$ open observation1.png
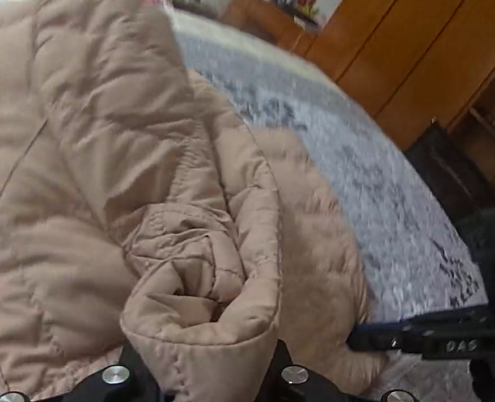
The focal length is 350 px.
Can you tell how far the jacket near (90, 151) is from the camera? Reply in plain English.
In this image, the depth of the jacket near (90, 151) is roughly 12.1 cm.
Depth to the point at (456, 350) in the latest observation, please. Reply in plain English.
The camera's distance to the point at (456, 350) in the latest observation comes out to 18.1 cm.
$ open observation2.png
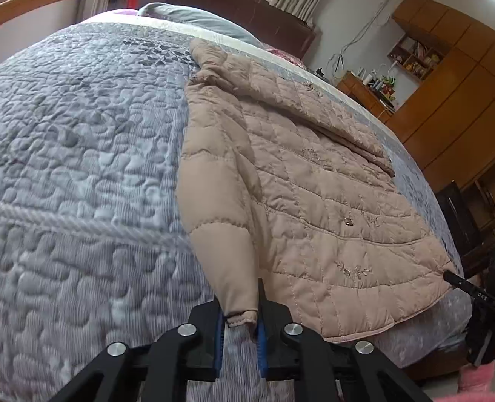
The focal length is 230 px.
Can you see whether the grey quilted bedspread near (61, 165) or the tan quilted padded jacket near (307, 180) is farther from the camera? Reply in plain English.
Measured from the camera, the farther of the grey quilted bedspread near (61, 165) and the tan quilted padded jacket near (307, 180) is the tan quilted padded jacket.
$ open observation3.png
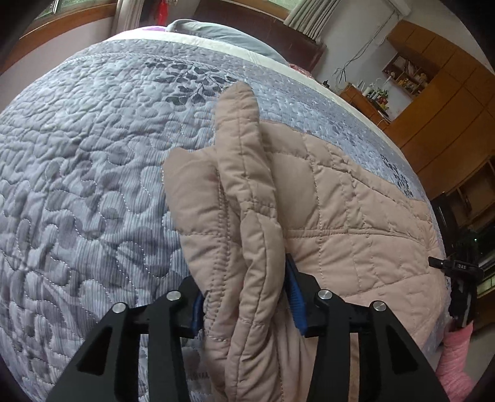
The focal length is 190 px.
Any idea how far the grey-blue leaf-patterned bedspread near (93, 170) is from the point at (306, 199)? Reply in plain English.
Between the grey-blue leaf-patterned bedspread near (93, 170) and the point at (306, 199), the distance is 17.0 cm.
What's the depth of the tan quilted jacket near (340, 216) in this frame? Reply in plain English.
From where the picture was taken, the tan quilted jacket near (340, 216) is about 15.3 cm away.
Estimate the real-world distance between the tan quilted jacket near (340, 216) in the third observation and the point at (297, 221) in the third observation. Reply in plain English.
The distance from the tan quilted jacket near (340, 216) in the third observation to the point at (297, 221) in the third observation is 4.9 cm.
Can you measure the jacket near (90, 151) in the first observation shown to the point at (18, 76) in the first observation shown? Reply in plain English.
The vector from the jacket near (90, 151) in the first observation shown to the point at (18, 76) in the first observation shown has a length of 5.5 cm.
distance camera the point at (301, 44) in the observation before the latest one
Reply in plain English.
The range from the camera to the point at (301, 44) in the observation before the latest one is 233.4 cm.
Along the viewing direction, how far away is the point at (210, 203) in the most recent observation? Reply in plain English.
The camera depth at the point at (210, 203) in the most recent observation is 9.5 cm.
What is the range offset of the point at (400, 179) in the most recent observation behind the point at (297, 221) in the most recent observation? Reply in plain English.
Subtracting the depth of the point at (297, 221) in the most recent observation from that of the point at (400, 179) in the most recent observation gives 30.9 cm.
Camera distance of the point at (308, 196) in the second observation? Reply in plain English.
Relative to the camera, the point at (308, 196) in the second observation sits at a depth of 25.4 cm.
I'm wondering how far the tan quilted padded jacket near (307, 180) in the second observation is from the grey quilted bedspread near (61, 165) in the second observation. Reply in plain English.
Going straight from the grey quilted bedspread near (61, 165) in the second observation to the tan quilted padded jacket near (307, 180) in the second observation covers 26.7 cm.
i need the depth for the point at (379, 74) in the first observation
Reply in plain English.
From where the picture was taken, the point at (379, 74) in the first observation is about 181.1 cm away.
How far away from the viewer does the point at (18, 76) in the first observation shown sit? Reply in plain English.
From the lens, the point at (18, 76) in the first observation shown is about 12.2 cm away.
